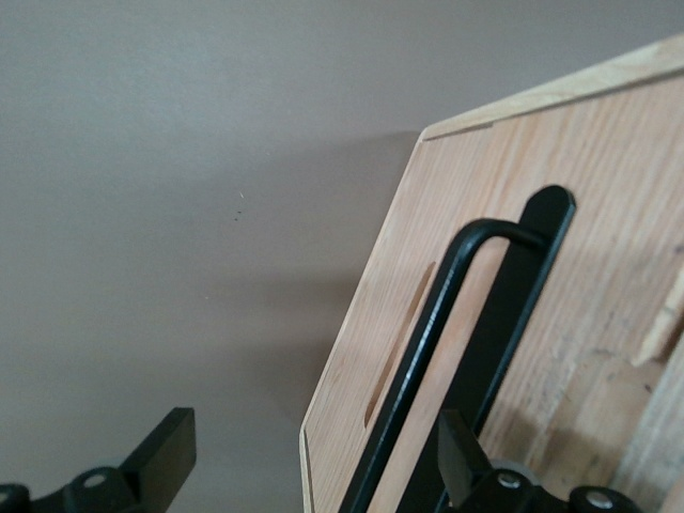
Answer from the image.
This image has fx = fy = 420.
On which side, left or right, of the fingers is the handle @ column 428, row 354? Pretty sure it's right.
